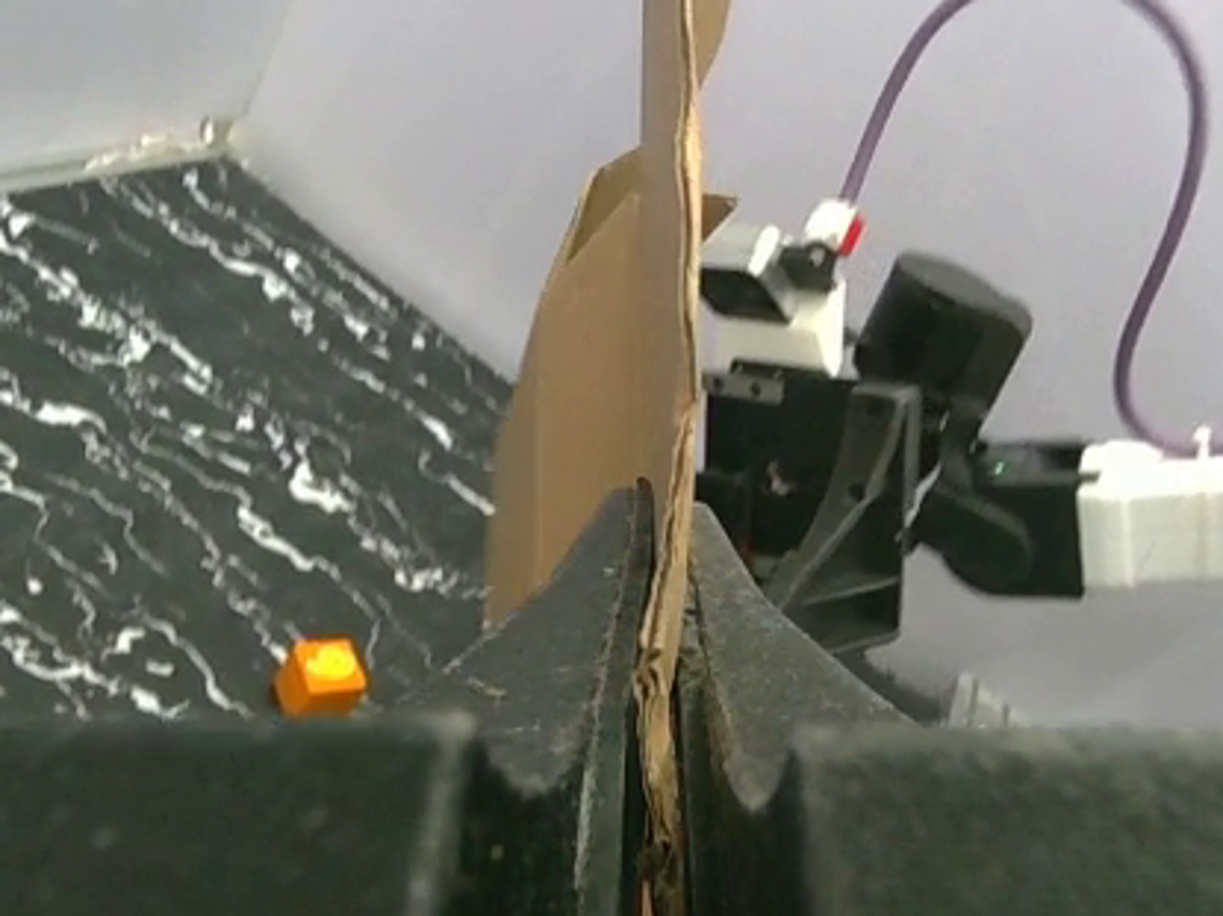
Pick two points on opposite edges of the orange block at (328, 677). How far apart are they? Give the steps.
Actual size ~ 3.9 cm
Endpoints: (278, 677), (363, 677)
Size in pixels = 363 - 278 = 85 px
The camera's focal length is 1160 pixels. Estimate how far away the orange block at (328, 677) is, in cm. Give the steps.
Distance = focal length * actual size / size in pixels = 1160 * 3.9 / 85 = 53.2 cm
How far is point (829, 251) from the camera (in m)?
0.47
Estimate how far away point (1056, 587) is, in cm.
51.1
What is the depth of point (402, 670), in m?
0.60
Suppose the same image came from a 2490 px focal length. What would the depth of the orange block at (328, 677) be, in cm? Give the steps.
Distance = focal length * actual size / size in pixels = 2490 * 3.9 / 85 = 114.2 cm
